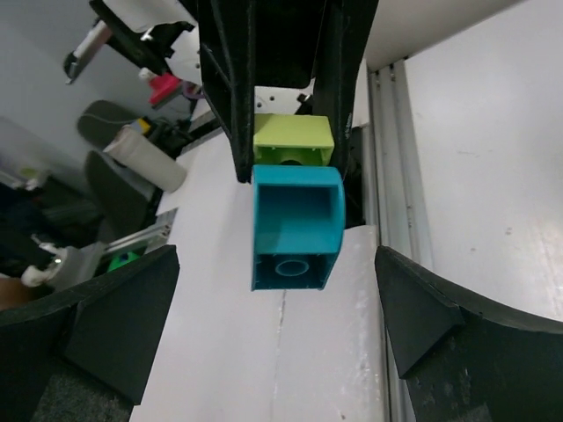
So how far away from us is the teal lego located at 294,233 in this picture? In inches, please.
Its depth is about 4.8 inches.
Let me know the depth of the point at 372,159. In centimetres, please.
55.3 centimetres or so.
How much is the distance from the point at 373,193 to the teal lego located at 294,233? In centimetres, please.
I get 41.2 centimetres.
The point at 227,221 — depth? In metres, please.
Roughly 0.700 metres.
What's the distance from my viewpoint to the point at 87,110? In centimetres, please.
Approximately 243.9 centimetres.
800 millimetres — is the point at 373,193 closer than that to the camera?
Yep
